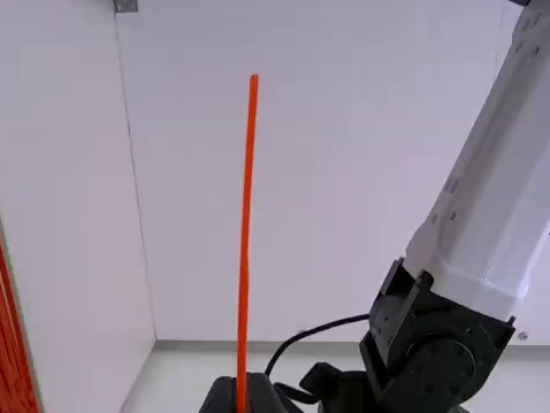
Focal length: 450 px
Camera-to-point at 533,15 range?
27.7 centimeters.

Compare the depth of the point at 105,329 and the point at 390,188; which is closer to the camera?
The point at 105,329.

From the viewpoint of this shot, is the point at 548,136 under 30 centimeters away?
Yes.

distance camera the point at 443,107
76.0 centimeters.

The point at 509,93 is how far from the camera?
26.1 centimeters.

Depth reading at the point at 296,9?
72.4 centimeters.

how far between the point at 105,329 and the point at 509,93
60.4 centimeters.

